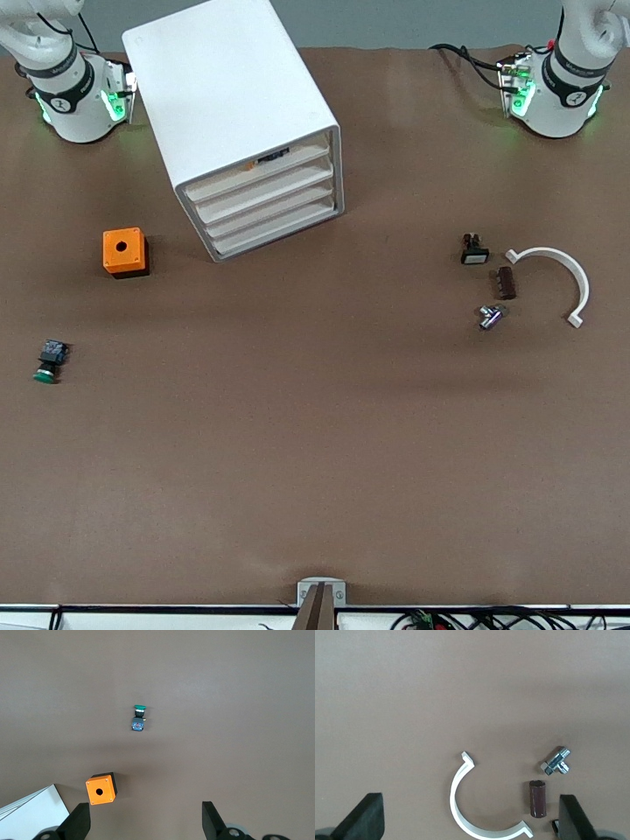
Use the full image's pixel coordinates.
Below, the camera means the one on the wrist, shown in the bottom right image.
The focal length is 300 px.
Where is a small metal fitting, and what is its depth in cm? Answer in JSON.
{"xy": [557, 761], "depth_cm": 53.8}
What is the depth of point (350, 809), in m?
0.540
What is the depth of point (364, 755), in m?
0.531
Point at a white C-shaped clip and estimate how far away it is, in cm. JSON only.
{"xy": [466, 824], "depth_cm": 54.3}
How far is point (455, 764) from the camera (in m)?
0.544
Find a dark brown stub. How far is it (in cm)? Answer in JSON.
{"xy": [538, 798], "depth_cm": 53.8}
